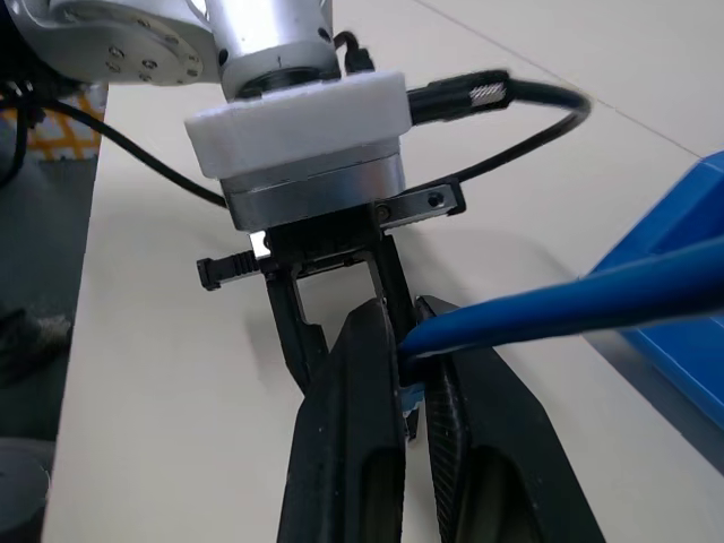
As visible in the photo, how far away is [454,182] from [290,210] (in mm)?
76

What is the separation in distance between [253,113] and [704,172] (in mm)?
162

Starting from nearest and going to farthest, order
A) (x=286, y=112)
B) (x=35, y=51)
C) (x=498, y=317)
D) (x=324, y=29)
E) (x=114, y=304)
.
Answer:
(x=498, y=317), (x=286, y=112), (x=324, y=29), (x=35, y=51), (x=114, y=304)

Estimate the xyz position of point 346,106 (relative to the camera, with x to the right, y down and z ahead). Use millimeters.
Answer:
(-2, -38, 100)

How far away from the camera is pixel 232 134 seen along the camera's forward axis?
94 mm

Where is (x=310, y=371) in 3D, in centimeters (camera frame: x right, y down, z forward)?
(-1.6, 3.4, 15.8)

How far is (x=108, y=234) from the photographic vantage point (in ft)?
0.892

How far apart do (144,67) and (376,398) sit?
0.190m

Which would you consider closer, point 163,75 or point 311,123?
point 311,123

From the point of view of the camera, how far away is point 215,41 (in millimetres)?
160

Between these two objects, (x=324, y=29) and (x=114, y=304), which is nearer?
(x=324, y=29)

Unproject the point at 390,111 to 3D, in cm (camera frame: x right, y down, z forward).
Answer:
(0.8, -3.8, 10.2)

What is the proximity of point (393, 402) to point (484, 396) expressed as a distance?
0.045 ft

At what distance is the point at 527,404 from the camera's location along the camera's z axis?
6.6cm

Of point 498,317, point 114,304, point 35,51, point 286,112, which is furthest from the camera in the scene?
point 114,304

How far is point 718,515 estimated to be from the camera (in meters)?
0.150

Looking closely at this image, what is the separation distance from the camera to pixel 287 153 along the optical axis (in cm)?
9.7

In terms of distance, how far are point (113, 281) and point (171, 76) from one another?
0.388 ft

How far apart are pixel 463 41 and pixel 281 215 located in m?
0.410

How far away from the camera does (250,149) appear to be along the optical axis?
0.095 m

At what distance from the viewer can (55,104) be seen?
21.1 centimetres

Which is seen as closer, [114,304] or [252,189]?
[252,189]

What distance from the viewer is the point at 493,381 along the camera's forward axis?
0.226ft
